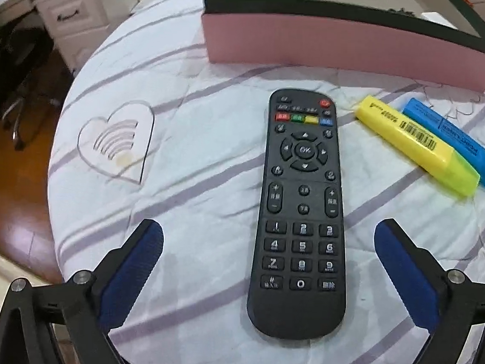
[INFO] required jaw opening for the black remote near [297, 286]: 1.7 inches.
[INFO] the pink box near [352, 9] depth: 6.4 inches.
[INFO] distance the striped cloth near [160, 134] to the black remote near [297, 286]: 4.9 inches.
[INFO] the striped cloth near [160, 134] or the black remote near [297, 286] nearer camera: The black remote.
